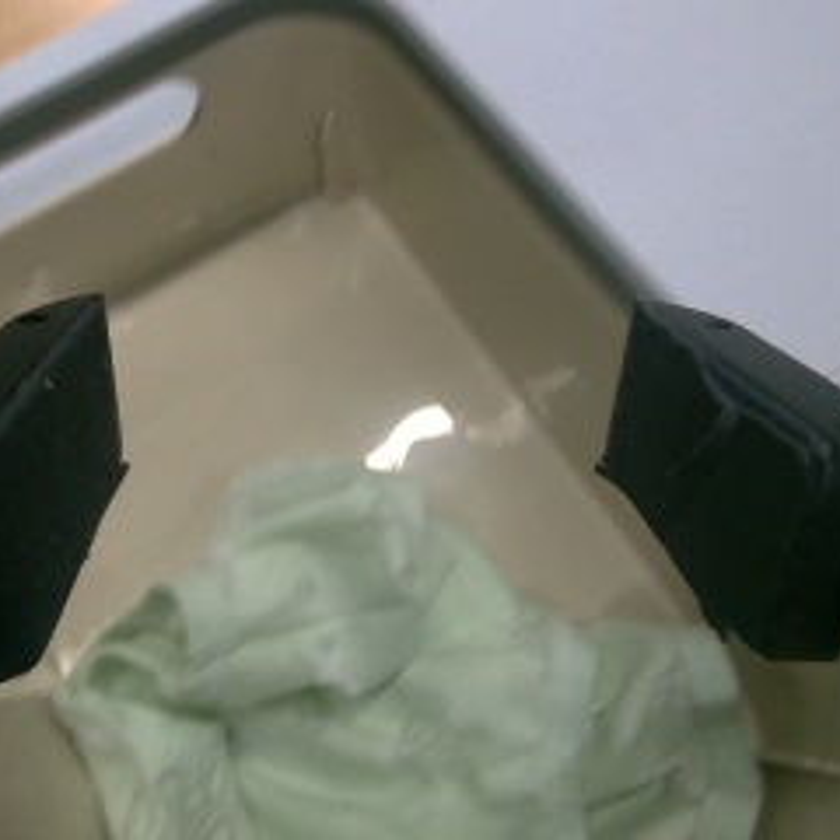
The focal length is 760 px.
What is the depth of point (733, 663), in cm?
21.3
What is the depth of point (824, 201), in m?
0.264
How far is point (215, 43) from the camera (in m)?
0.219
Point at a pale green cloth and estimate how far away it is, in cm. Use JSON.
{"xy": [397, 684], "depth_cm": 20.4}
